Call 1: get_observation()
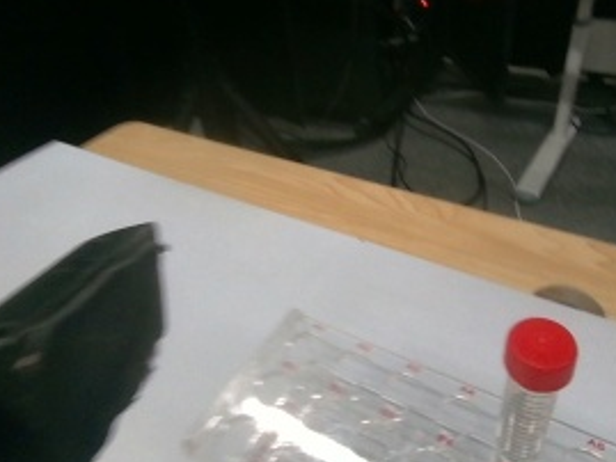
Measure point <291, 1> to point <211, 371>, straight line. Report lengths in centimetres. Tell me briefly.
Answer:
roughly 131.7 centimeters
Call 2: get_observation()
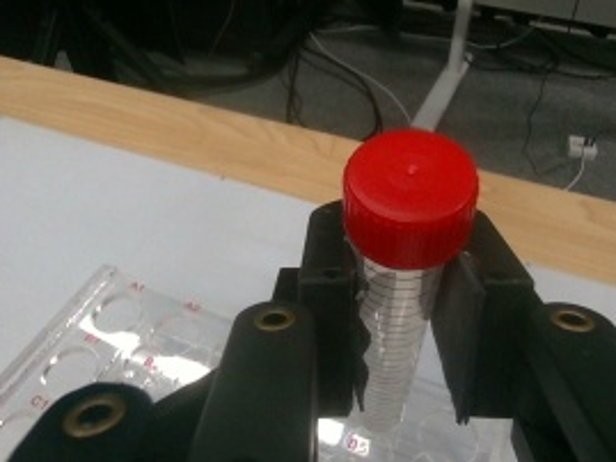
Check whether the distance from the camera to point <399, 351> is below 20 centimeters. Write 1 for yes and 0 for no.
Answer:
1
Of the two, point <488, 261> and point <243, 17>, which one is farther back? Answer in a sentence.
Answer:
Point <243, 17> is the farther one.
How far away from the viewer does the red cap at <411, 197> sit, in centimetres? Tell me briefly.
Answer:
Approximately 6.1 centimeters.
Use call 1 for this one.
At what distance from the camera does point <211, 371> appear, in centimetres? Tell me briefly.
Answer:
31.2 centimeters from the camera.
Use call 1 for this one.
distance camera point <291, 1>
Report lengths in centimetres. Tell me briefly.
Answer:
Close to 140.1 centimeters.
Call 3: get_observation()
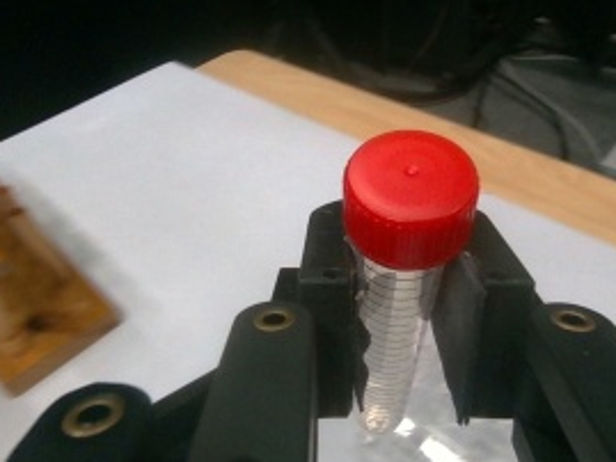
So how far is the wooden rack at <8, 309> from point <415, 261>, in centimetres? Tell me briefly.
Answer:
About 27.4 centimeters, straight-line.
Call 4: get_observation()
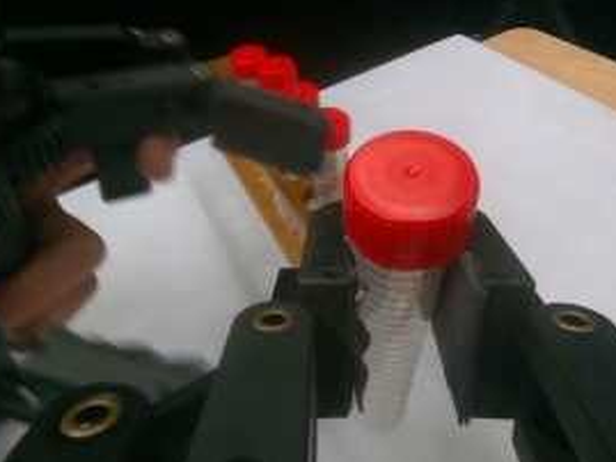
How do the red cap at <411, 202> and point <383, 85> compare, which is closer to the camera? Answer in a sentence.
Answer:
It's the red cap at <411, 202>.
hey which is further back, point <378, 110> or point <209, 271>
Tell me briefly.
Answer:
Point <378, 110>, I'd say.
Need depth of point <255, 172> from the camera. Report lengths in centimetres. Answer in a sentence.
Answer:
Its depth is about 39.7 centimeters.
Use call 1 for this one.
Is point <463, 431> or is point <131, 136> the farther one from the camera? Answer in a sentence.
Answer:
It's point <131, 136>.
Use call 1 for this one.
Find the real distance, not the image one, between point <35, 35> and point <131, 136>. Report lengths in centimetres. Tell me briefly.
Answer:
Somewhere around 75.9 centimeters.
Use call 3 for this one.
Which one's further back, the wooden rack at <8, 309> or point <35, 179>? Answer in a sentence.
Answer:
It's point <35, 179>.
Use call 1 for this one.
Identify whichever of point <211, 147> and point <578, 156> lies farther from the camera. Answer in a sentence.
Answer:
The farther one is point <578, 156>.
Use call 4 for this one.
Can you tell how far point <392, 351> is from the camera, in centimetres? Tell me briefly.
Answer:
Roughly 9.4 centimeters from the viewpoint.
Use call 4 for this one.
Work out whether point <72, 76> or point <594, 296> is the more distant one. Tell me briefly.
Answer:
Farther: point <594, 296>
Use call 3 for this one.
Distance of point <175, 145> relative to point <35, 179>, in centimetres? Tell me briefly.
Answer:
Around 11.8 centimeters, point to point.
